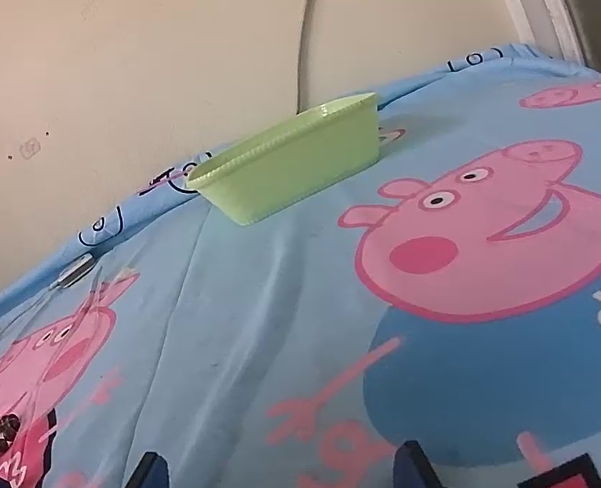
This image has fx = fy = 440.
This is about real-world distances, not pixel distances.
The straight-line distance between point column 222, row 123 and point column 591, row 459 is 23 inches.
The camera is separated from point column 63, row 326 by 15 inches.
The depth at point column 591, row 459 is 3 inches.
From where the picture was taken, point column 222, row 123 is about 24 inches away.
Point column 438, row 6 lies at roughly 22 inches from the camera.
